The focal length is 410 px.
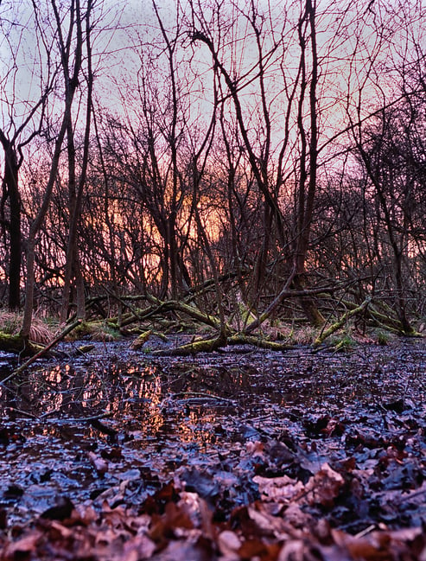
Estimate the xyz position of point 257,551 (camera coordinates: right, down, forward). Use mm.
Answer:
(92, 553, 845)

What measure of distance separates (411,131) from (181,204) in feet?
24.6

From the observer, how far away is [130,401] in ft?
10.3

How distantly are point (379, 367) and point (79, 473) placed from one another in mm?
4031

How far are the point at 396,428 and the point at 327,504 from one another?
3.86 ft

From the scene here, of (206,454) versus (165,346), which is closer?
(206,454)

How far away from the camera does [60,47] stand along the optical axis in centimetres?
727

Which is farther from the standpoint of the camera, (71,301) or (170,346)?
(71,301)

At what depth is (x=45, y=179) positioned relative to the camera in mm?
17516

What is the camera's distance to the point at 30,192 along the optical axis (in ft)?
56.6

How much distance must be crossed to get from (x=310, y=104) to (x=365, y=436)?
7.39 meters

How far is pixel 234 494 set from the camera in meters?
1.49

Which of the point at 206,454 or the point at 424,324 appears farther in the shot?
the point at 424,324

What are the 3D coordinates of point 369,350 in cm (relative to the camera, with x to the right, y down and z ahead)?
(263, 118, 696)

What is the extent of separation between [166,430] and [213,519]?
1095mm

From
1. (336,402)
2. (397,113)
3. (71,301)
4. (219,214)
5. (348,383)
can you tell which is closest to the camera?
(336,402)

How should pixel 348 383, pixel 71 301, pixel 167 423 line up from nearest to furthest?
pixel 167 423
pixel 348 383
pixel 71 301

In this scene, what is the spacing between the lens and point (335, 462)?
5.64 feet

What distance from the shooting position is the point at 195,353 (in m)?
6.23

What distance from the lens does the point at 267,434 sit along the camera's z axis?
2.23 m

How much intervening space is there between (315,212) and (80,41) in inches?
309

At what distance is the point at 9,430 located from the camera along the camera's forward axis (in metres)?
2.31

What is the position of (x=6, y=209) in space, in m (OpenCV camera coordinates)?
(-7.77, -2.67, 15.59)
